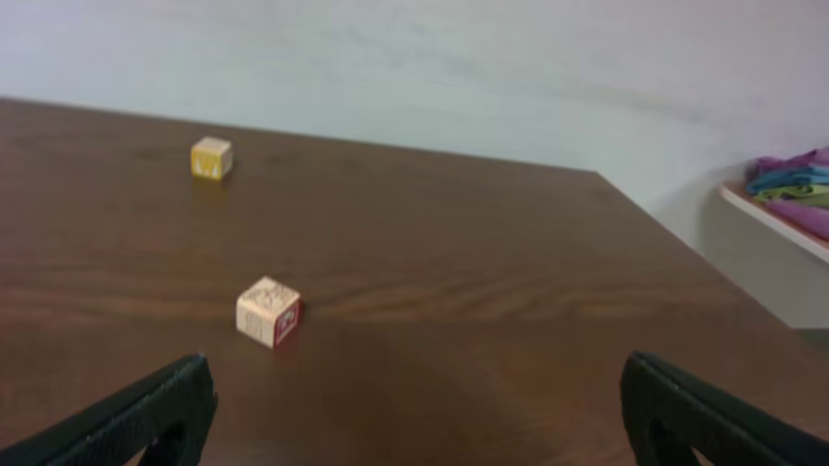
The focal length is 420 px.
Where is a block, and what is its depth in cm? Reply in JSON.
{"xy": [268, 304], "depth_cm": 27.5}
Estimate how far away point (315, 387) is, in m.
0.267
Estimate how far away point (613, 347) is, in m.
0.371
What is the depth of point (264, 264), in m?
0.350
